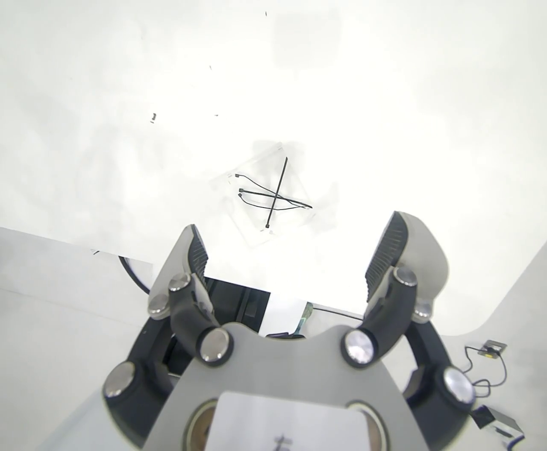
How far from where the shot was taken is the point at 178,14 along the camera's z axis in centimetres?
19.8

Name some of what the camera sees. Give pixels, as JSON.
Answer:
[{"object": "clear tray", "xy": [245, 230]}]

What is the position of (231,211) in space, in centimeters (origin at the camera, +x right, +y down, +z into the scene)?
(-8.0, 0.1, 26.2)

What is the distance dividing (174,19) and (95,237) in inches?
12.12

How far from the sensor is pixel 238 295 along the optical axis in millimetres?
687

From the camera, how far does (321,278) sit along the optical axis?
0.932 feet

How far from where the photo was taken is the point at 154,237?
0.924 ft

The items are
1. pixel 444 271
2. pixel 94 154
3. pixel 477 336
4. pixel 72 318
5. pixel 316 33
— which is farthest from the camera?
pixel 72 318

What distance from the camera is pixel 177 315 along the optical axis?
0.227 ft

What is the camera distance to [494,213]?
0.783 feet

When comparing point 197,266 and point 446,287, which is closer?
point 197,266

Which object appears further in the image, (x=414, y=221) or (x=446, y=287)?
(x=446, y=287)

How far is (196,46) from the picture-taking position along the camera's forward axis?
0.676ft

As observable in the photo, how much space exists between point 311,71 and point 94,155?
29.3 cm

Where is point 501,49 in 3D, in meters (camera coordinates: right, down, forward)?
(0.211, -0.161, 0.188)

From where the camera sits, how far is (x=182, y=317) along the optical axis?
0.224 ft

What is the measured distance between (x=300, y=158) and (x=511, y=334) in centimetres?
169.9

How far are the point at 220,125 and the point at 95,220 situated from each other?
0.237 m
